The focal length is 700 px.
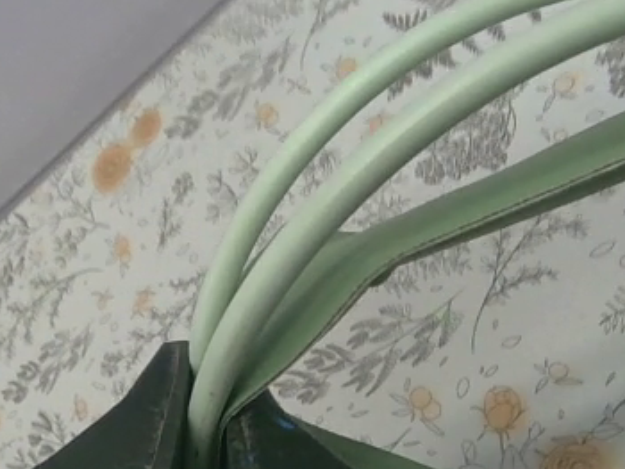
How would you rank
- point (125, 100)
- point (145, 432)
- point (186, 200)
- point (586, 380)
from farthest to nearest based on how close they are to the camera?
point (125, 100)
point (186, 200)
point (586, 380)
point (145, 432)

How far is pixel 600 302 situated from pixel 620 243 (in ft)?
0.088

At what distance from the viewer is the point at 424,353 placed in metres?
0.352

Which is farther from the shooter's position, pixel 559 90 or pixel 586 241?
pixel 559 90

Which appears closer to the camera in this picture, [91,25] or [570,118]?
[570,118]

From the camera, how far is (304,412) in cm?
37.6

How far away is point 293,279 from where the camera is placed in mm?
103

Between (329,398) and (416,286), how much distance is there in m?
0.075

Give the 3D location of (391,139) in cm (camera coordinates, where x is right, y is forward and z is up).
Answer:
(1.1, 10.3, 1.3)

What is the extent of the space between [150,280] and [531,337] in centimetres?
24.4

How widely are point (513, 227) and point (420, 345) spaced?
71 mm

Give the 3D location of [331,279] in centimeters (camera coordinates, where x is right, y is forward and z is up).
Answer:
(0.3, 11.0, -0.7)

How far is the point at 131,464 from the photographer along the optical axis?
81 millimetres

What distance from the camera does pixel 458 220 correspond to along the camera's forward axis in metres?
0.117

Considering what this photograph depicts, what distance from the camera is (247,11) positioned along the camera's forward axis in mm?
477

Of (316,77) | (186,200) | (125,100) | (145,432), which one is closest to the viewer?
(145,432)

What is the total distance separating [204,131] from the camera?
0.469 m

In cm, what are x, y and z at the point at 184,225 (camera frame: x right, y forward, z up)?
(-8.4, 45.7, 0.6)

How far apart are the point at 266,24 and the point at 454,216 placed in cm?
37.6

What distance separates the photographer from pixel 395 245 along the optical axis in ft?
0.374

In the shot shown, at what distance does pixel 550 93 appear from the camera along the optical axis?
13.98 inches

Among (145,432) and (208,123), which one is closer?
(145,432)

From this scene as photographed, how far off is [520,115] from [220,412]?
0.962ft
